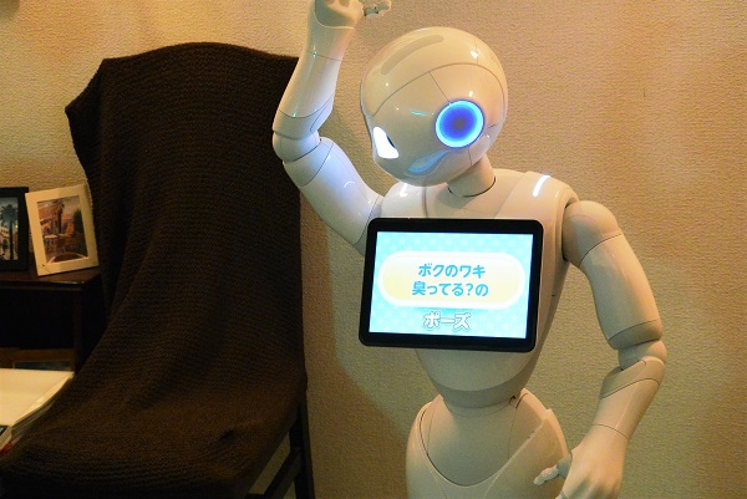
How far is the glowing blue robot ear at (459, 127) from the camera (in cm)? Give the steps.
Endpoints: (435, 124), (484, 124)
True size ≈ 6.6 cm
Size in the image = 484 - 435 = 49 px
Focal length ≈ 1680 px
Depth = focal length × true size / size in the image = 1680 × 6.6 / 49 = 226.3 cm
